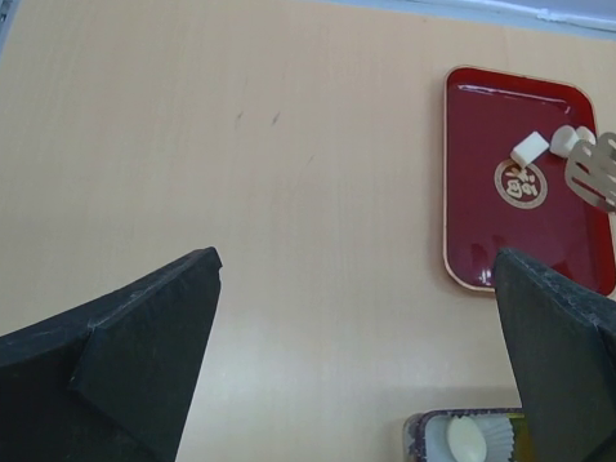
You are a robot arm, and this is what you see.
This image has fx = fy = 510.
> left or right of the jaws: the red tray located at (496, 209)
right
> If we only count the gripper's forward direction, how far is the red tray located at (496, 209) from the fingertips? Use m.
approx. 0.22 meters
